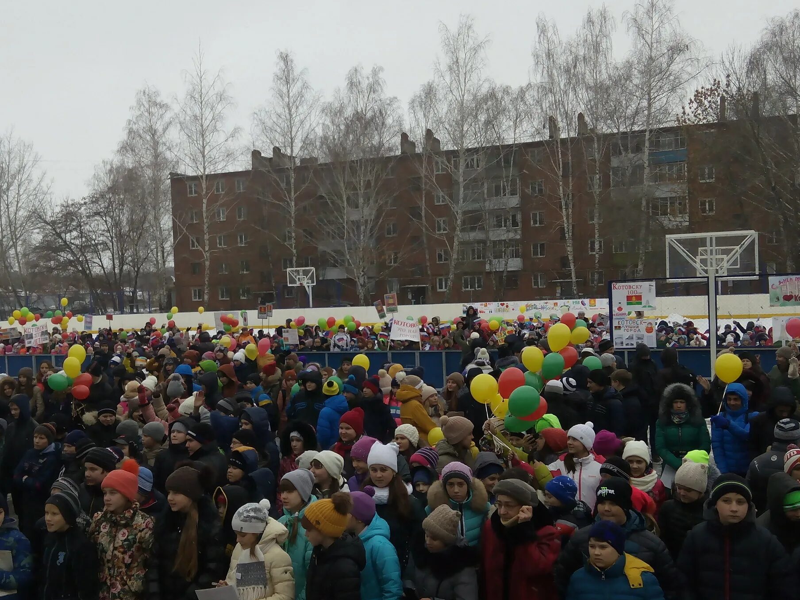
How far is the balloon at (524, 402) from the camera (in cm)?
657.4
